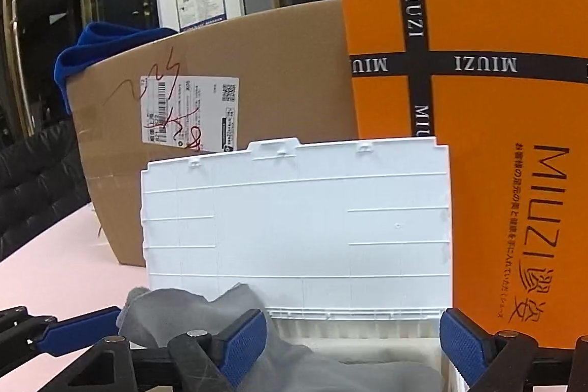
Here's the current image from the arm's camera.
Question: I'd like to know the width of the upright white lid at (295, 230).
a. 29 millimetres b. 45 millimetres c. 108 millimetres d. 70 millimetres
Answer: c

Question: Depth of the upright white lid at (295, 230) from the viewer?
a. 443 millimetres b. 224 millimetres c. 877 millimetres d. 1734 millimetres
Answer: b

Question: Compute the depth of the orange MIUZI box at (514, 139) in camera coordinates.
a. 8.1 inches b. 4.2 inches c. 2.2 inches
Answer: a

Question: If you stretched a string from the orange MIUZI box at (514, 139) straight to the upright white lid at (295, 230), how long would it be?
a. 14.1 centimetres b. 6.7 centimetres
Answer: a

